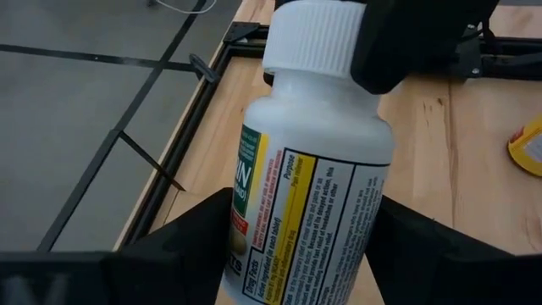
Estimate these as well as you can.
the surface at <52, 150>–the surface at <5, 168> distance	28.0 cm
extra depth of the surface at <167, 196> over the surface at <193, 204>	5.9 cm
the surface at <389, 67> compared to the surface at <5, 168>, nearer	the surface at <389, 67>
shallower of the surface at <244, 289> and the surface at <381, 109>	the surface at <244, 289>
the surface at <52, 150> camera distance	163.9 cm
distance between the surface at <167, 196> and the surface at <193, 204>	8.1 cm
distance the surface at <381, 109> to the surface at <389, 67>	39.6 cm
